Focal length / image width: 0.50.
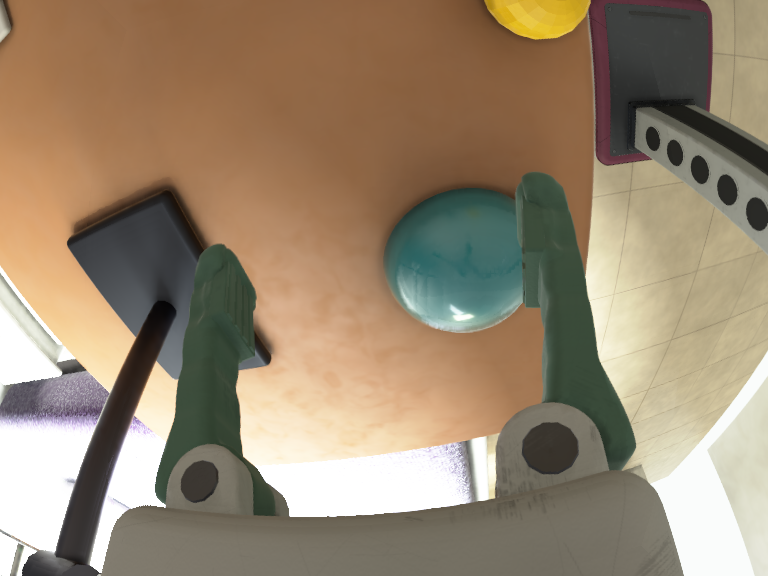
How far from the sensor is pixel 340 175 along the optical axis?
0.232m

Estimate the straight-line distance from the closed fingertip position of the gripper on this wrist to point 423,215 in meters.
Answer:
0.112

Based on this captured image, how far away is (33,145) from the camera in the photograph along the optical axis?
188 mm

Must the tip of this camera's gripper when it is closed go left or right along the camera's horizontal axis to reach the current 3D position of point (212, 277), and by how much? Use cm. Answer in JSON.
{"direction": "left", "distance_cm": 5.5}

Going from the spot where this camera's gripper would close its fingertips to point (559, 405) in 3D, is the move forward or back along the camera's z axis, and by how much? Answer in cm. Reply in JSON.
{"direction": "back", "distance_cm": 7.7}

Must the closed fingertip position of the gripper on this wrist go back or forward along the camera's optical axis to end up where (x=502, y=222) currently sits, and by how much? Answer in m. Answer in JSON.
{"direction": "forward", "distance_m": 0.095}

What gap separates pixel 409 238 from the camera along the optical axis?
0.798 ft

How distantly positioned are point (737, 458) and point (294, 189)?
4.911 meters

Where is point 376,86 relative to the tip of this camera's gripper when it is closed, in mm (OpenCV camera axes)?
(-1, -97, 62)

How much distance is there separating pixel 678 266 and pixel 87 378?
228.1 cm

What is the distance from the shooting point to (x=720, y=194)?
47.5cm

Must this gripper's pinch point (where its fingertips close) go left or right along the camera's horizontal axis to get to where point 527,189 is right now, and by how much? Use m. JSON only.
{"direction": "right", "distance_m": 0.048}

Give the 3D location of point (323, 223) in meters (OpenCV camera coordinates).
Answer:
(-0.041, -0.044, 0.254)

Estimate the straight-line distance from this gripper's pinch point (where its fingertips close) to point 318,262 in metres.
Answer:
0.146

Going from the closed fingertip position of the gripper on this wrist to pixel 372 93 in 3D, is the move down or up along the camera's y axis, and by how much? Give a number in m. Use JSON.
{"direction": "up", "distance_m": 0.094}

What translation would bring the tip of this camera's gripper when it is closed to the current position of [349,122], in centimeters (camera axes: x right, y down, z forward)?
(-1.7, -8.0, 7.5)

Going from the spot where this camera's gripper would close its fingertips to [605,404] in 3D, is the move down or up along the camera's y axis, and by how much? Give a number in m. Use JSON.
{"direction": "down", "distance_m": 0.038}

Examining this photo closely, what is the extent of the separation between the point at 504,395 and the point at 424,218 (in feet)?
0.833

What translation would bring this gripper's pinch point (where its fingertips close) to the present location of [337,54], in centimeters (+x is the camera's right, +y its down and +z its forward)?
(-2.2, -11.2, 4.8)

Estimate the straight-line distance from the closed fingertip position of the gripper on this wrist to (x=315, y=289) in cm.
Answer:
16.4
